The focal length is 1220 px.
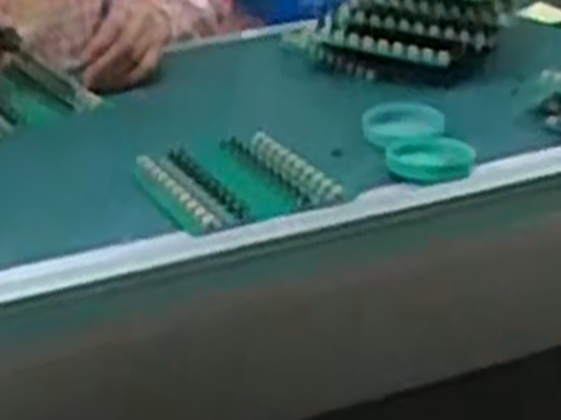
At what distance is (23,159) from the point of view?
1.031 metres

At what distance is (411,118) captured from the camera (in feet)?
3.449

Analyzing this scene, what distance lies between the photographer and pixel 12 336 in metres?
0.799

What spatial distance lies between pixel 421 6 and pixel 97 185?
0.374 metres

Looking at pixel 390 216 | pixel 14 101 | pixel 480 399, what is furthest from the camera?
pixel 14 101

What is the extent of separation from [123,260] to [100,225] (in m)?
0.110

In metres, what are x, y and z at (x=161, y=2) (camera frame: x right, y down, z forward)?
(-0.127, -0.222, 1.308)

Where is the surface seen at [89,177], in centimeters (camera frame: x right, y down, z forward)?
(-15.4, -2.6, 97.8)

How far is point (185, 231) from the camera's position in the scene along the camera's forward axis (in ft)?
2.959

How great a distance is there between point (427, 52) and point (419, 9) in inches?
1.70

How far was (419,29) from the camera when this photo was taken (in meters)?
1.164

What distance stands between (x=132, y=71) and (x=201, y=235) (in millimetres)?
313

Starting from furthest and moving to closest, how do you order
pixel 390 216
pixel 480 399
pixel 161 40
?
pixel 161 40, pixel 390 216, pixel 480 399

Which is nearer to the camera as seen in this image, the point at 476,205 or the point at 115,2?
the point at 476,205

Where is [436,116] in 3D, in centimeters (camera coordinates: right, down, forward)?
(13.2, -7.9, 105.1)

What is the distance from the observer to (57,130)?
1.062 metres

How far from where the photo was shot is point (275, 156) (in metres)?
0.994

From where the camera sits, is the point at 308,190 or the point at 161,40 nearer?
the point at 308,190

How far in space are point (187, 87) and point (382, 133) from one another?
0.268 metres

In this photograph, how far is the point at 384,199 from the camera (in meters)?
0.935

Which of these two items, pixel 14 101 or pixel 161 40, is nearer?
pixel 14 101

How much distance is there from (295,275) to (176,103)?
0.362 metres

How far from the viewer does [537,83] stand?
109.7cm
